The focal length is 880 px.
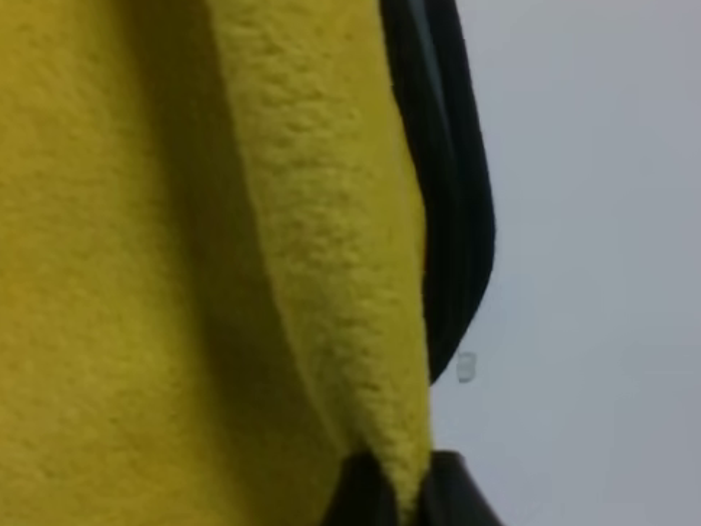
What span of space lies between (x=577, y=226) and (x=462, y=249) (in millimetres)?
34

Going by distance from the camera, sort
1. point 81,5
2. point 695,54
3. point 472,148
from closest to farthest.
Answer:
1. point 81,5
2. point 472,148
3. point 695,54

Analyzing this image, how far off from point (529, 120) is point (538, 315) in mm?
42

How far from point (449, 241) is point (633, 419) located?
2.61 inches

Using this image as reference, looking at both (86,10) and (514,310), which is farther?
(514,310)

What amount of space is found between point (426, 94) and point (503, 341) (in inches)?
2.16

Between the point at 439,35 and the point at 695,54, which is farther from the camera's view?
the point at 695,54

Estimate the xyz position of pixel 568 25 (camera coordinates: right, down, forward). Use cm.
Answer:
(4.8, -5.3, 19.8)

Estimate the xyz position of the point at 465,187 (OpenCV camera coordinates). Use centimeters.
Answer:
(2.4, -1.5, 18.1)

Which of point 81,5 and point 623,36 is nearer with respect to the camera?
point 81,5

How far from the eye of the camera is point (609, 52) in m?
0.20

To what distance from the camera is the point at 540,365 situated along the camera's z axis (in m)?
0.19

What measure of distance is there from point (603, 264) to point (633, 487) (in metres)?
0.05

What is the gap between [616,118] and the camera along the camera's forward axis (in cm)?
20.3

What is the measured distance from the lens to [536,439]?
7.56 inches

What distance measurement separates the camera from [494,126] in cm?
18.9

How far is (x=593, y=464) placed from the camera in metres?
0.20

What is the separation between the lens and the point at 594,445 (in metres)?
0.20

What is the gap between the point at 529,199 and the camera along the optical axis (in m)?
0.19

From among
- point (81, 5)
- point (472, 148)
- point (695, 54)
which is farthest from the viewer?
point (695, 54)

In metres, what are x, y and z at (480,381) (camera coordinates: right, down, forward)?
(0.028, 0.025, 0.186)

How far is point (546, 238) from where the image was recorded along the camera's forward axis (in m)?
0.19
